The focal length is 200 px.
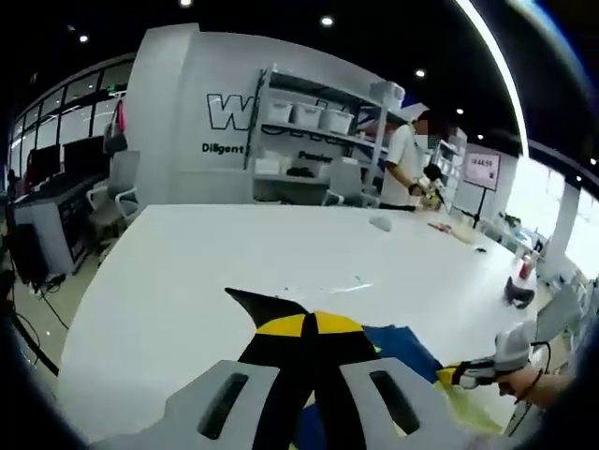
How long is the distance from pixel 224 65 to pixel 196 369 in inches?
108.85

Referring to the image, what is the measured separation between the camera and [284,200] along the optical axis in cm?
261.3

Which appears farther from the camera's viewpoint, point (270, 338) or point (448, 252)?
point (448, 252)

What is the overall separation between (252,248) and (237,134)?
2.133 meters

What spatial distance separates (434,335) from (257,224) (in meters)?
0.660

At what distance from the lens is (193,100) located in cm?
175.5

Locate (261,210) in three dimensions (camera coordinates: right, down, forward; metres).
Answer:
(-0.188, -0.064, 0.867)

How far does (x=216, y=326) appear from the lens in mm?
294

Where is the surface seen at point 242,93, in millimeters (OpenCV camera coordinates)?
(-759, -1633, 1992)

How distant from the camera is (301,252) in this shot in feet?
1.939

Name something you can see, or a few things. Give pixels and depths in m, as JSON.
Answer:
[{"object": "white worktop", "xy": [215, 272], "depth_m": 0.431}, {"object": "garment", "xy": [398, 342], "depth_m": 0.301}]

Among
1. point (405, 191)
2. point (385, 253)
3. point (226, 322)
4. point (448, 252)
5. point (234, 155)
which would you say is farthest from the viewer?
point (234, 155)

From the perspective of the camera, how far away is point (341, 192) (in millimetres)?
2246

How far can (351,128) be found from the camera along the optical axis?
2.791 m

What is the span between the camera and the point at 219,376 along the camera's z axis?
49 mm

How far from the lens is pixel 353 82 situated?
8.071 ft

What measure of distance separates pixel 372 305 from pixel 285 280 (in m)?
0.214

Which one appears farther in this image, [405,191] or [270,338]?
[405,191]
